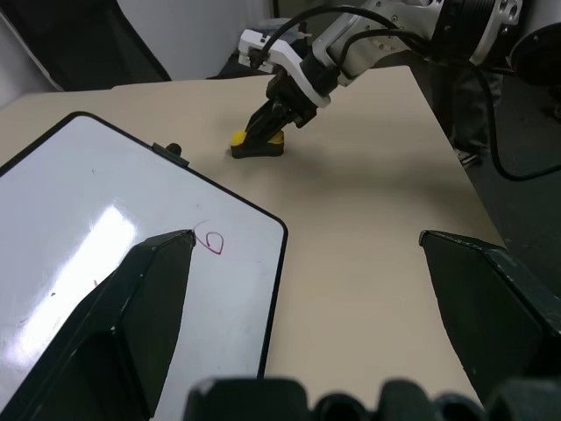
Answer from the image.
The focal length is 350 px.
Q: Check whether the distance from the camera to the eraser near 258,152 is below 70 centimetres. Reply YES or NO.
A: YES
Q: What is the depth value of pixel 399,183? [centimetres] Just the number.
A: 38.2
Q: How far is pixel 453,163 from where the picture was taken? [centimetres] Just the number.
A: 40.0
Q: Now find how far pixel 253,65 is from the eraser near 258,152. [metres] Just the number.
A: 0.113
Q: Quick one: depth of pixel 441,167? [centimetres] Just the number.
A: 39.7
